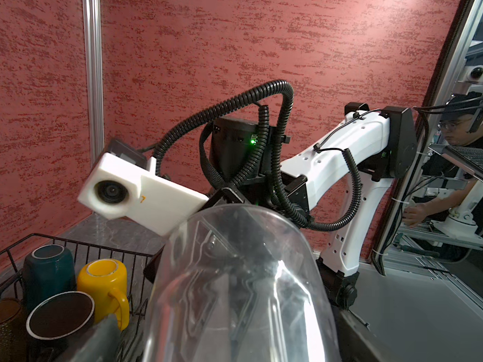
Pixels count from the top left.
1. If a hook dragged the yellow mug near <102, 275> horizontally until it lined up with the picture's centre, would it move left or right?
Right.
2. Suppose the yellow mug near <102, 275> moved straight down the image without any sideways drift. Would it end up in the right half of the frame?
No.
